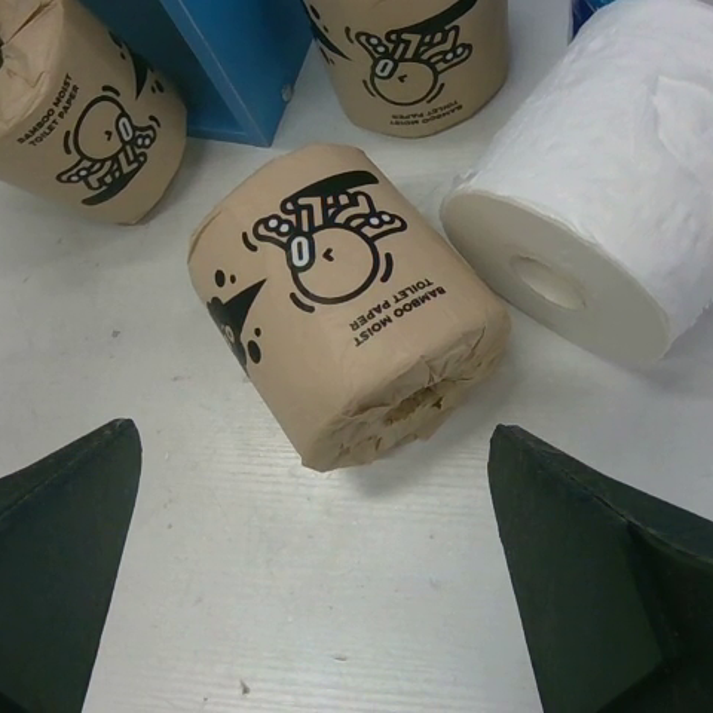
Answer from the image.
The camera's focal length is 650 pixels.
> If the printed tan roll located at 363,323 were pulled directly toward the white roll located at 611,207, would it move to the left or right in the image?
right
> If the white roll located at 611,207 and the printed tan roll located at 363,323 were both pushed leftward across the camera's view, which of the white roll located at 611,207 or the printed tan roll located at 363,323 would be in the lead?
the printed tan roll
